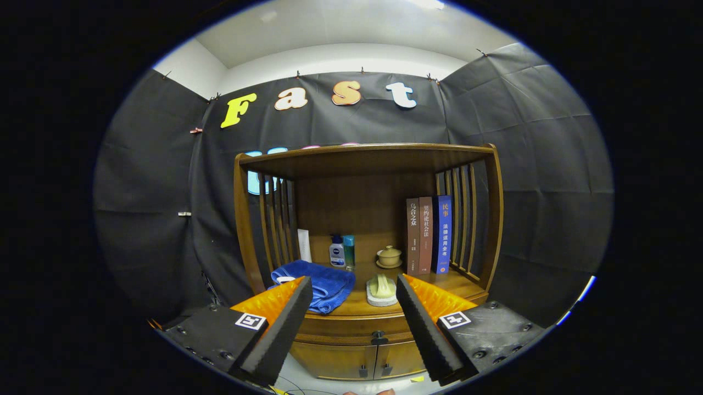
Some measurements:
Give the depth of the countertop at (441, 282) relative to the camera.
41.3 cm
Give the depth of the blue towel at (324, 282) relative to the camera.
37.9 cm
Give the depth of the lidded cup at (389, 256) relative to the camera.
54.6 cm
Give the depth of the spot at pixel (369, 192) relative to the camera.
64.1 cm
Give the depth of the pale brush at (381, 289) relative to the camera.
35.7 cm
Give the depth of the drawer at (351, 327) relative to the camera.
31.1 cm
